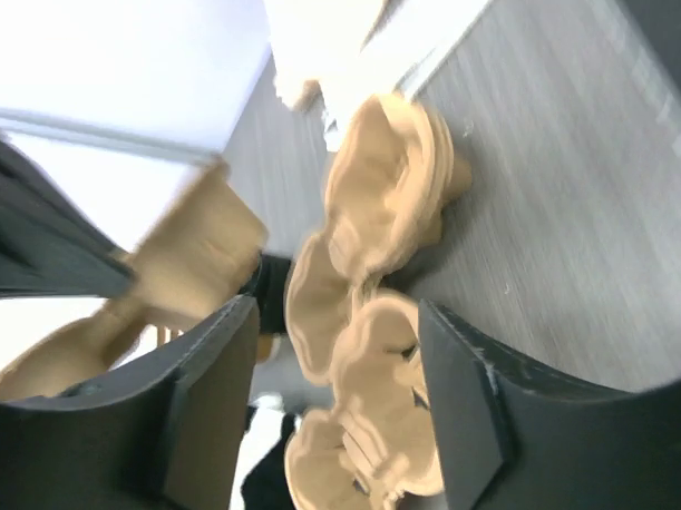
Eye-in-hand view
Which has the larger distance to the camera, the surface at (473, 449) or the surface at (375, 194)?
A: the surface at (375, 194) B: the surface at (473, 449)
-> A: the surface at (375, 194)
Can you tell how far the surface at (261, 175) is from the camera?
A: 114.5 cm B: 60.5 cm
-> B: 60.5 cm
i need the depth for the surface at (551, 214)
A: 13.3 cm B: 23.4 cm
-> B: 23.4 cm
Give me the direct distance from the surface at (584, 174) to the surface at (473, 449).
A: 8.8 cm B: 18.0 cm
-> B: 18.0 cm
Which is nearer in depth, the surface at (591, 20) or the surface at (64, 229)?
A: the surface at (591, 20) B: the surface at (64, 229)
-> B: the surface at (64, 229)
